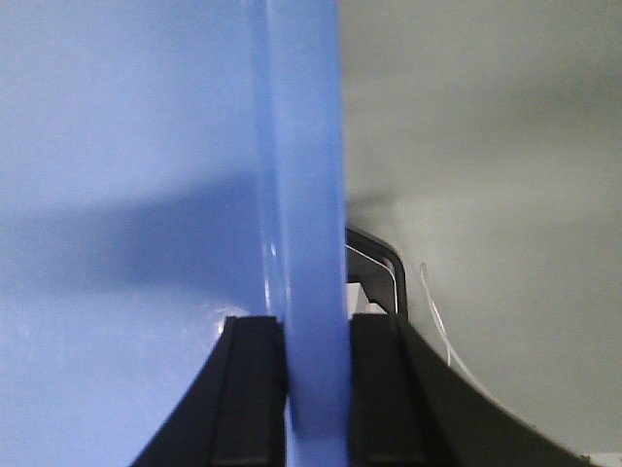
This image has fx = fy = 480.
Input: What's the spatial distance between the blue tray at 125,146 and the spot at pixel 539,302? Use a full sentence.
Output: The real-world distance between the blue tray at 125,146 and the spot at pixel 539,302 is approximately 102.9cm.
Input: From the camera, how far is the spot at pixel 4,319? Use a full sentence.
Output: The distance between the lens and the spot at pixel 4,319 is 16.9cm.
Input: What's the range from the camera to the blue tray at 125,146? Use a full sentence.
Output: Relative to the camera, the blue tray at 125,146 sits at a depth of 15.9cm.
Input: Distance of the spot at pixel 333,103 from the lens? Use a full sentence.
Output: The estimated depth of the spot at pixel 333,103 from the camera is 10.1cm.
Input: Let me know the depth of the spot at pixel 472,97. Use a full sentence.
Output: The spot at pixel 472,97 sits 95.7cm from the camera.
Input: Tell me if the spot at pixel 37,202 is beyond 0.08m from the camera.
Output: yes
